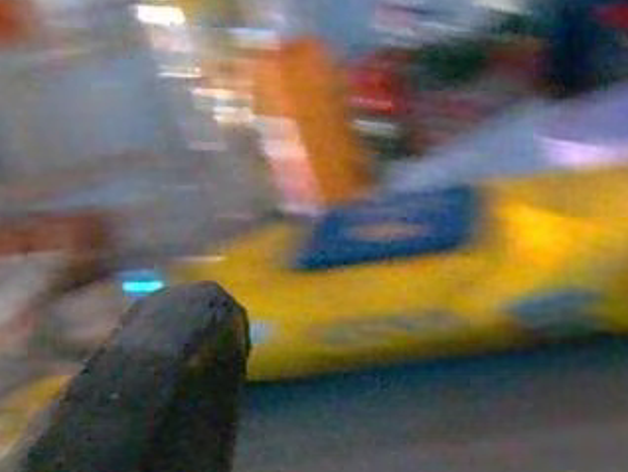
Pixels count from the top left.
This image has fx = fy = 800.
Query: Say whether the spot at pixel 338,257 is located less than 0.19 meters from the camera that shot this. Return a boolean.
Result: false
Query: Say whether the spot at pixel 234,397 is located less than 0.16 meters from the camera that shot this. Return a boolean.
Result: true
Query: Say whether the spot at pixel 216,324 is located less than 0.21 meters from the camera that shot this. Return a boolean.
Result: true
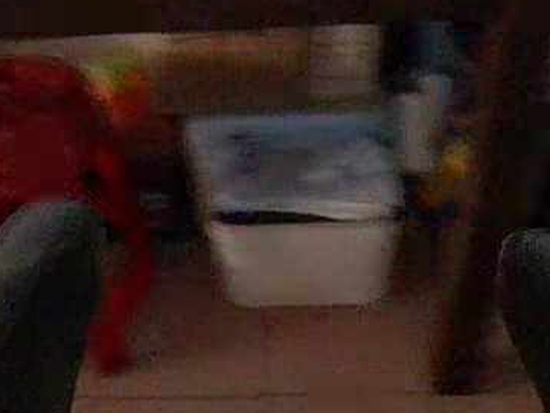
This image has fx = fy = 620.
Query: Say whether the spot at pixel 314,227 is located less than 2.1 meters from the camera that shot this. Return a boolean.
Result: true
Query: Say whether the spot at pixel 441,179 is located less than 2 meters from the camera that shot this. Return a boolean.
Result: true
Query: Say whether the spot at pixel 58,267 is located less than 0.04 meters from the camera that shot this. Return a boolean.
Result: false
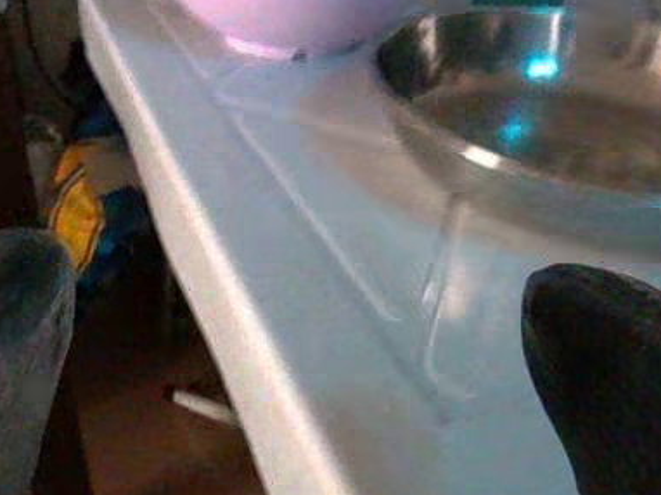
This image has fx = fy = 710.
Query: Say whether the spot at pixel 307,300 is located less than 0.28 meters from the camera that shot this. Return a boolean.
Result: true
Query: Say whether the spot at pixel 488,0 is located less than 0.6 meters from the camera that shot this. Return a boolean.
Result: true
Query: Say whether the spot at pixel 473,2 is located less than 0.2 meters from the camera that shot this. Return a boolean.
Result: false
